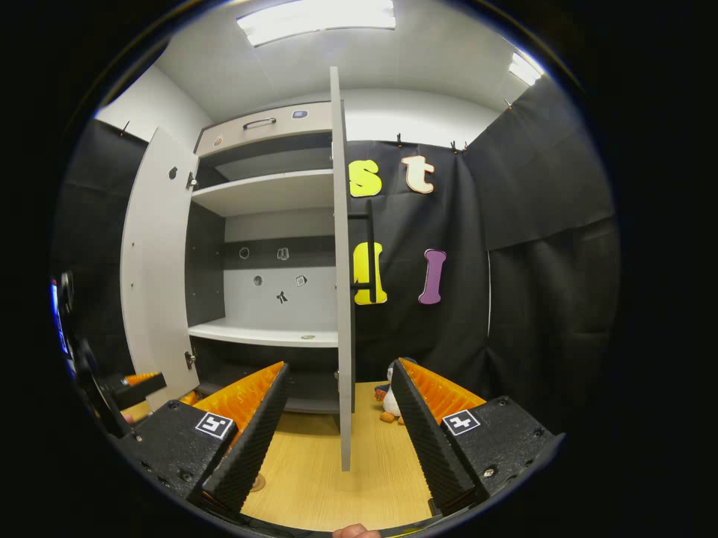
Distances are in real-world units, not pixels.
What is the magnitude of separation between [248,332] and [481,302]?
113.1cm

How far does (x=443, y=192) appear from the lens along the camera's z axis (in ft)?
3.753

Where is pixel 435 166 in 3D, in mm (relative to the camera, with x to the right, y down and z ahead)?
(478, -709, 1160)

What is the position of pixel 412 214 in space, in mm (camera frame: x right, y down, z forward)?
(277, -321, 1106)

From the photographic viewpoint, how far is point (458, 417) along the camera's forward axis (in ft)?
0.219

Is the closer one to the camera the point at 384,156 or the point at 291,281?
the point at 291,281

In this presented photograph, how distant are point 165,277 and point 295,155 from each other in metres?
0.578

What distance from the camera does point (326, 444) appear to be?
1.231 ft

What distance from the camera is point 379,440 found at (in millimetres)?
393

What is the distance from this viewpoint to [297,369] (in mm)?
722

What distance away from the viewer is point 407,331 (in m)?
1.051

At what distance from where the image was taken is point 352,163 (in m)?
1.107

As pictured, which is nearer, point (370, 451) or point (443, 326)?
point (370, 451)

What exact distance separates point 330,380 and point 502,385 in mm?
954

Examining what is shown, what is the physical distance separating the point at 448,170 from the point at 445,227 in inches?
17.59

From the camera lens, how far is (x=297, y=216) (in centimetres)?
78.9

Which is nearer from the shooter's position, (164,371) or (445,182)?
(164,371)
